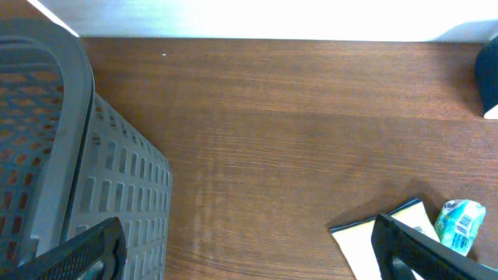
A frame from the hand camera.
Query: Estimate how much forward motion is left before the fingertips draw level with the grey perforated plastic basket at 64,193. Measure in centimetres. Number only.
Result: 5.5
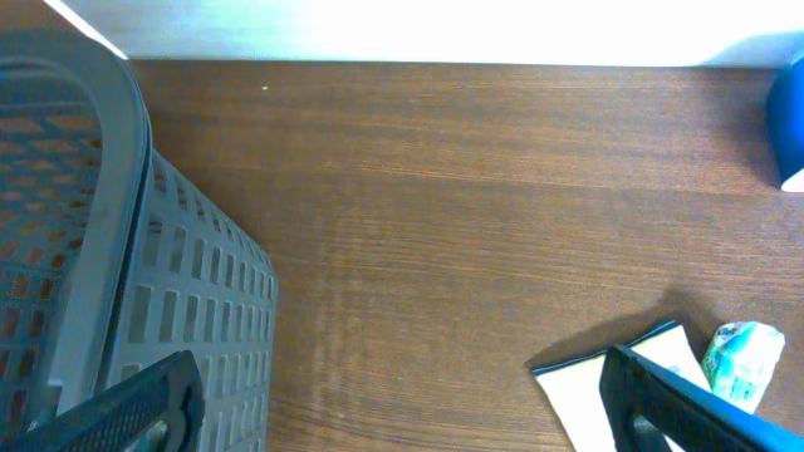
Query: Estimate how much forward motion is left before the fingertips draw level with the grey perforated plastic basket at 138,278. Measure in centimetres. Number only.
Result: 9.0
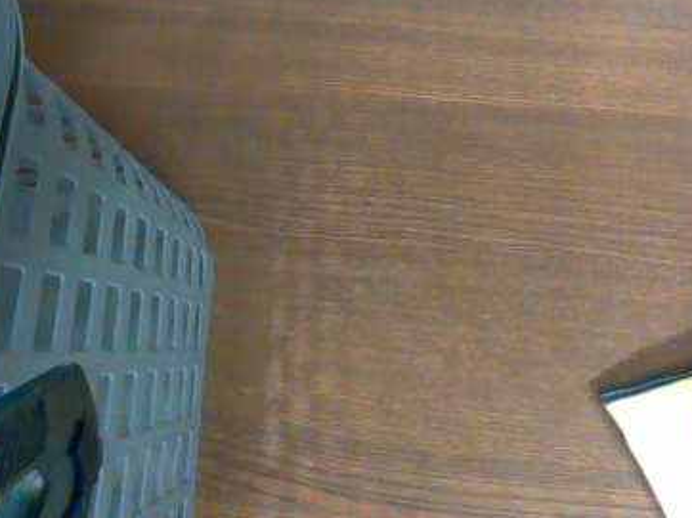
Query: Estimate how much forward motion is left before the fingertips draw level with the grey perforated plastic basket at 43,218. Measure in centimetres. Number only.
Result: 11.9
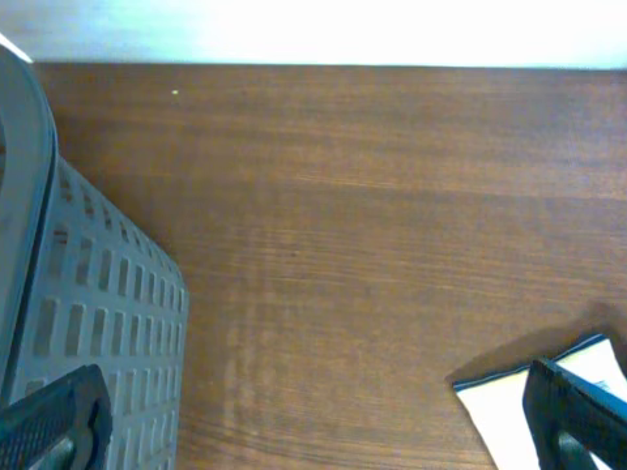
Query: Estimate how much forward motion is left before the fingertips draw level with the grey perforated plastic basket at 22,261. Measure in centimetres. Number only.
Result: 7.3
